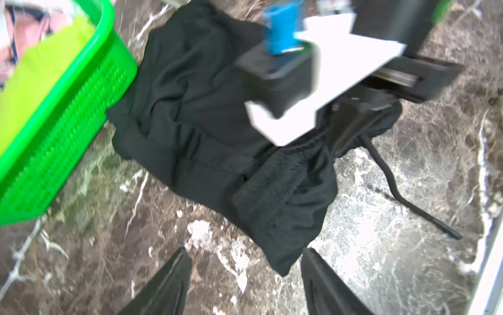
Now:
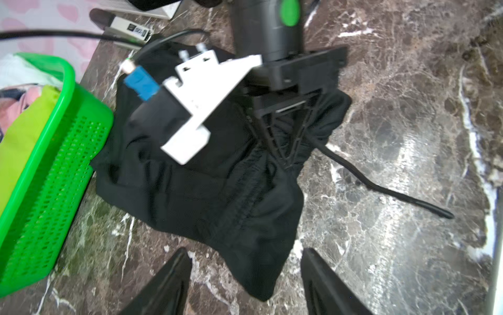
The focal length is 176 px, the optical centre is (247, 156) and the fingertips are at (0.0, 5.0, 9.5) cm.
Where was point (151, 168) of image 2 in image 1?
[181, 132]
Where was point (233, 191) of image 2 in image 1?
[273, 173]
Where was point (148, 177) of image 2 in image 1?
[178, 139]
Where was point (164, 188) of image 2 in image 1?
[189, 154]
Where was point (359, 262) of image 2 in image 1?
[366, 258]
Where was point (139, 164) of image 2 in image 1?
[171, 124]
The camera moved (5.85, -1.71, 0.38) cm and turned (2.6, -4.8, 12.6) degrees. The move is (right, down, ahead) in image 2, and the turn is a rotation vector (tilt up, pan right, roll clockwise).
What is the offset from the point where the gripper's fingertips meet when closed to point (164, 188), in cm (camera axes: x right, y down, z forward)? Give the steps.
Same point in image 1: (189, 154)
Lens distortion: small
Without the rotation = (189, 154) rotated by (-2.6, 4.8, -12.6) degrees = (207, 173)
Shift in x = 207 - 164 = 43 px
Pixels from centre = 207 - 247 = -40 px
Depth = (focal length * move right - pixels from centre * move ahead) / shift = (176 * 5.85 - (-40) * 0.38) / 43 = (1029.6 - (-15.2)) / 43 = 1044.8 / 43 = 24.3 cm
Right of the camera ≈ -11.6 cm
Down from the camera ≈ 4.1 cm
Offset = (right, down, depth) - fingertips = (-11.6, 4.1, 24.3) - (0.0, 5.0, 9.5) = (-11.6, -0.9, 14.8) cm
Between the fingers? no
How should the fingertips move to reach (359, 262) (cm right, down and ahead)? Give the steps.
Same point in image 1: (366, 258)
Lens distortion: small
Without the rotation = (366, 258) rotated by (-2.6, 4.8, -12.6) degrees = (415, 243)
Shift in x = 415 - 359 = 56 px
Pixels from centre = 415 - 247 = 168 px
Depth = (focal length * move right - pixels from centre * move ahead) / shift = (176 * 5.85 - 168 * 0.38) / 56 = (1029.6 - 63.84) / 56 = 965.76 / 56 = 17.2 cm
Right of the camera ≈ 10.9 cm
Down from the camera ≈ 9.7 cm
Offset = (right, down, depth) - fingertips = (10.9, 9.7, 17.2) - (0.0, 5.0, 9.5) = (10.9, 4.7, 7.7) cm
Between the fingers? no
